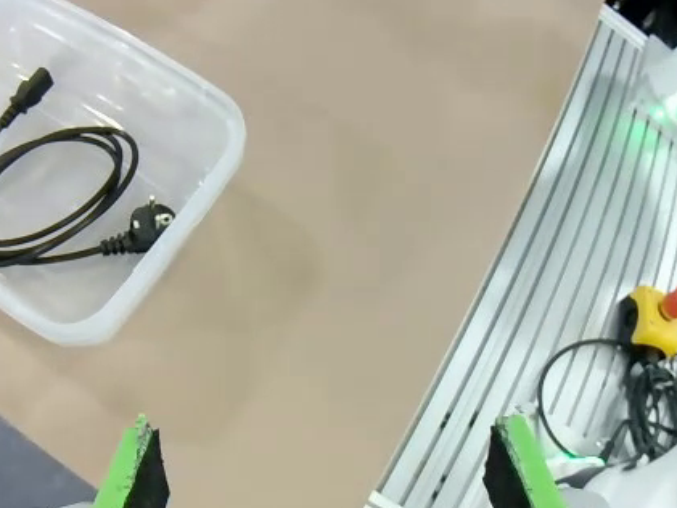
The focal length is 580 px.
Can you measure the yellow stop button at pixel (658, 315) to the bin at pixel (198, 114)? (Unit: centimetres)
Straight line: 61.5 cm.
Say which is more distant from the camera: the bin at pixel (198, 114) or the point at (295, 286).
My answer is the point at (295, 286).
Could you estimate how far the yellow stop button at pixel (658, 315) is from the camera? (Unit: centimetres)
Roughly 68.4 cm.
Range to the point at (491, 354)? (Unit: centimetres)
The point at (491, 354) sits about 67.8 cm away.
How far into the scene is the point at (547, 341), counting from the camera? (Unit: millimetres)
The point at (547, 341) sits about 703 mm away.
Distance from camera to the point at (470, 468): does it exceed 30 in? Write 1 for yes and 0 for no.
0
